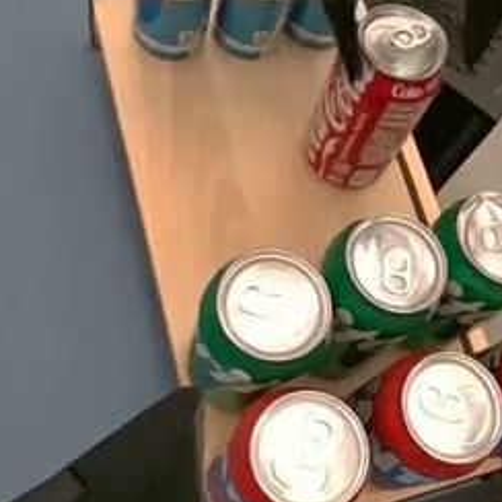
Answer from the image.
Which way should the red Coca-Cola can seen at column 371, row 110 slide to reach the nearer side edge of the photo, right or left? right
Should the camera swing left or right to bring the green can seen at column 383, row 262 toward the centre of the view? right
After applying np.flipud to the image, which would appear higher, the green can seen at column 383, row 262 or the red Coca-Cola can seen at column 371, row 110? the green can
